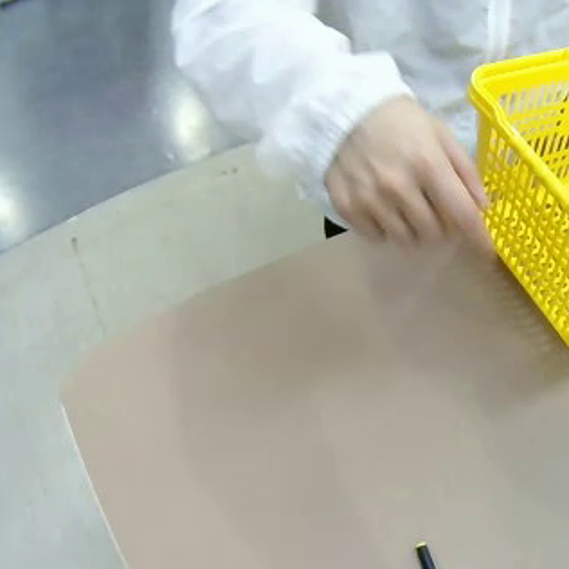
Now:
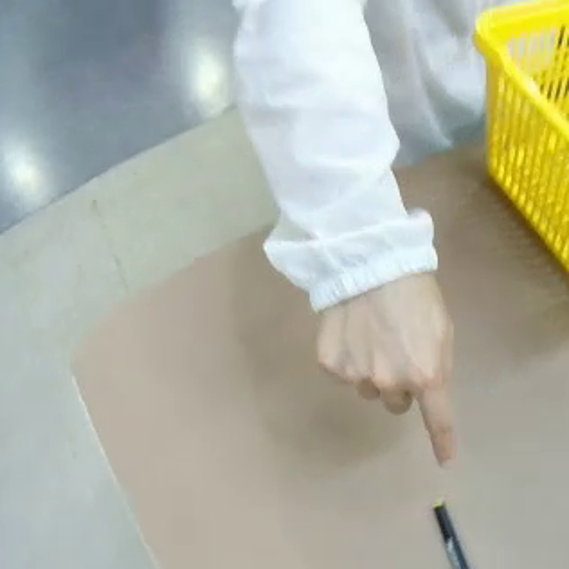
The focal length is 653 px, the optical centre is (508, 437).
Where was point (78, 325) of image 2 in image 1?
[52, 360]
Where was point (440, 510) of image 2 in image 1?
[422, 550]
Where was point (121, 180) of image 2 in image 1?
[101, 218]
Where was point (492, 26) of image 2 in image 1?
[485, 80]
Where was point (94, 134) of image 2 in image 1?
[76, 169]
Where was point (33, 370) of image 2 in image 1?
[5, 402]
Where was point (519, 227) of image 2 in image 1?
[501, 279]
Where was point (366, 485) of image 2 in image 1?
[349, 525]
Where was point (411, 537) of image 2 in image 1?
out of view
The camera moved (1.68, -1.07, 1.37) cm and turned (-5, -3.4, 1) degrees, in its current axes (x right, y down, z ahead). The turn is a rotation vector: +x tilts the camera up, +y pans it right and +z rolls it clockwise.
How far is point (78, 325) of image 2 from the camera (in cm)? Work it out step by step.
In image 1: (52, 360)
Lens distortion: too large to triangulate
Depth ~ 133.8 cm
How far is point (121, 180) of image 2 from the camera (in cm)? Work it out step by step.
In image 1: (101, 218)
Lens distortion: too large to triangulate
Depth ~ 148.0 cm
